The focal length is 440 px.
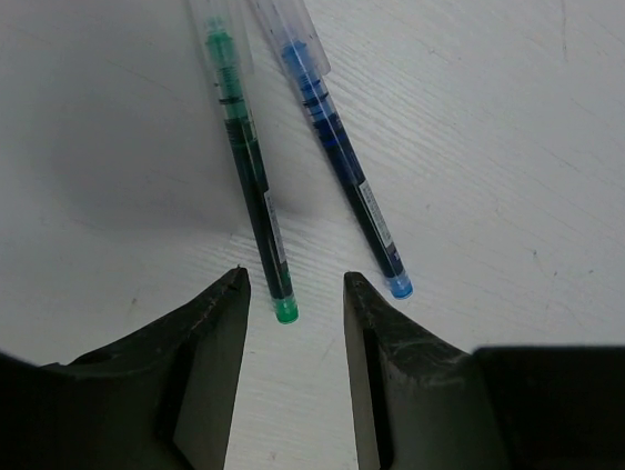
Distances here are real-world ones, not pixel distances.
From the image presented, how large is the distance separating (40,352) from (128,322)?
1.47 inches

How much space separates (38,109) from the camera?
0.140m

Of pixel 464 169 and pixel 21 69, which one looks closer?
pixel 21 69

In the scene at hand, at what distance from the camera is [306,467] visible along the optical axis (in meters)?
0.234

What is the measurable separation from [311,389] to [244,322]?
84 millimetres

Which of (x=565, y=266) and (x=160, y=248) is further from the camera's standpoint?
(x=565, y=266)

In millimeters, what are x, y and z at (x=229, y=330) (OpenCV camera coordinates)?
(-22, 26, 117)

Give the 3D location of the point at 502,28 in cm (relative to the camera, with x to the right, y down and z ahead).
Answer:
(6.9, -7.5, 15.7)

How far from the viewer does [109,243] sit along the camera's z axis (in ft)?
0.535

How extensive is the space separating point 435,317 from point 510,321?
0.138ft

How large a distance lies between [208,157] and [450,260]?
11.4 cm

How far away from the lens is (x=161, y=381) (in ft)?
0.219

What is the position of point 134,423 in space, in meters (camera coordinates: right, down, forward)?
(-0.024, 0.025, 0.057)

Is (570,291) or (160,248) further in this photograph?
(570,291)

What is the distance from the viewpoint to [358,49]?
0.496 feet

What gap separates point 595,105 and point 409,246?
9.5 cm

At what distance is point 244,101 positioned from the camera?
15.0 centimetres

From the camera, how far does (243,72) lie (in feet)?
0.484

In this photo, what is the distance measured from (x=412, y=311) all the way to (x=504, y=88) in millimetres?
103

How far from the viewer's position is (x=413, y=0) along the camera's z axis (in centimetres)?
14.8

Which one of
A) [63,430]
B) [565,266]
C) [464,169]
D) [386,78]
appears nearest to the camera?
[63,430]

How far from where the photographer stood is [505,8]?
0.155 meters

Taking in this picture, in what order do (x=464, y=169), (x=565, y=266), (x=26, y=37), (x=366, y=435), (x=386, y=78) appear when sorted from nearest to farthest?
(x=366, y=435), (x=26, y=37), (x=386, y=78), (x=464, y=169), (x=565, y=266)
